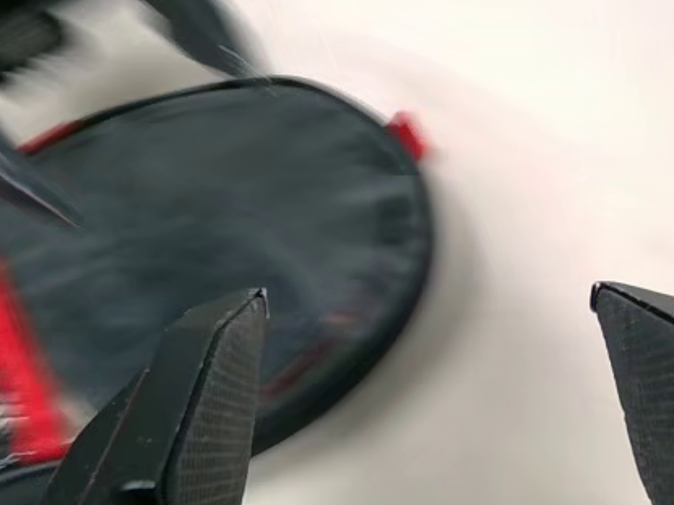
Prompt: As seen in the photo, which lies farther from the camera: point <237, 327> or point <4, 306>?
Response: point <4, 306>

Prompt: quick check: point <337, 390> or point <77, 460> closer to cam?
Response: point <77, 460>

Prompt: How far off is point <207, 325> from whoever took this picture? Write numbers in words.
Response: eight centimetres

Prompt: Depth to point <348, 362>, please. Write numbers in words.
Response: twenty-one centimetres

